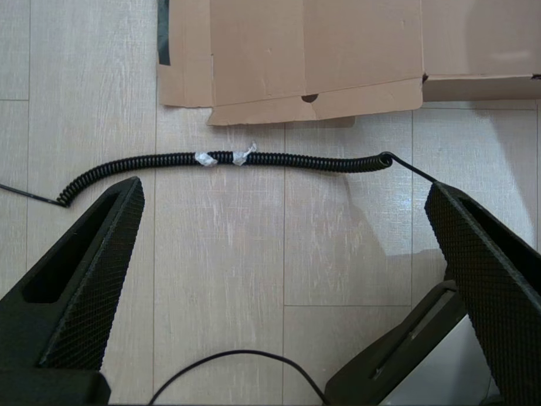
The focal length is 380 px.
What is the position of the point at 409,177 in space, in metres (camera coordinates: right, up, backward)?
(0.224, 0.041, -0.624)

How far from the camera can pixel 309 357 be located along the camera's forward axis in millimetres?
609

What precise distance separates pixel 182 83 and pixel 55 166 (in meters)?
0.246

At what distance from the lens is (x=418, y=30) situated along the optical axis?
0.500m

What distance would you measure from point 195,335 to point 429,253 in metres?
0.401

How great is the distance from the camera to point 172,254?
1.990ft

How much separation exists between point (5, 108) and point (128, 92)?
8.06 inches

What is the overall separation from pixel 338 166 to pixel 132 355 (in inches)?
17.44

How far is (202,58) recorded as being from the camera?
60.8 centimetres

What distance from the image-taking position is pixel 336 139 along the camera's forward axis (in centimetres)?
62.0

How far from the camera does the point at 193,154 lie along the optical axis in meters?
0.592

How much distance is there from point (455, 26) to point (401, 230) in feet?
1.123

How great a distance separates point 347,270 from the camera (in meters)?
0.617

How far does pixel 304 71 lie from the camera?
0.562 m

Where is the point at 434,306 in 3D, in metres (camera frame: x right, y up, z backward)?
(0.177, -0.112, -0.415)

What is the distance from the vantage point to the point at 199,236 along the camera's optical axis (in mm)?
609

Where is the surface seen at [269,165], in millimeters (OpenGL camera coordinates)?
(-2, 60, -615)

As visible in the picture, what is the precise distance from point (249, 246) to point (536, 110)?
1.701 ft
